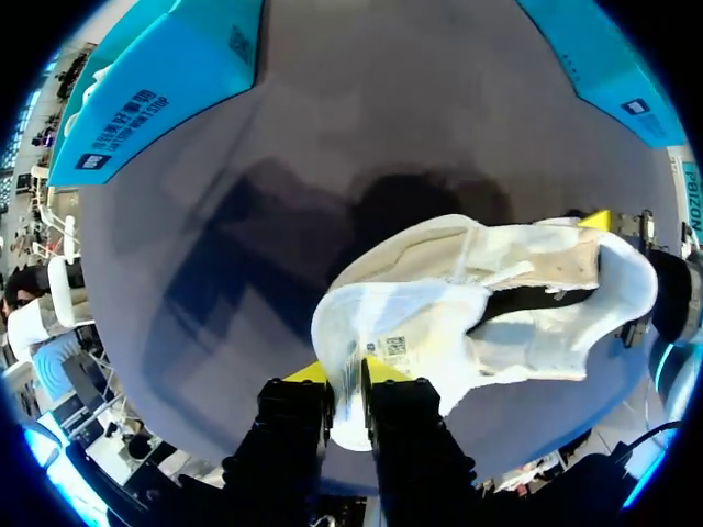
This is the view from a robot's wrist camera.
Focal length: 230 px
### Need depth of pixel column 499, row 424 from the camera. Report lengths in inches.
8.4 inches

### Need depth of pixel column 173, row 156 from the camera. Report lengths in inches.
7.6 inches

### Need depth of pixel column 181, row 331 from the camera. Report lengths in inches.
9.4 inches

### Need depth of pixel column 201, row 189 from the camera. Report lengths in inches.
7.8 inches

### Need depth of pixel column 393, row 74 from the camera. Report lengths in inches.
6.2 inches

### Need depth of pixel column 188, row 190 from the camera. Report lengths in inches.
7.9 inches

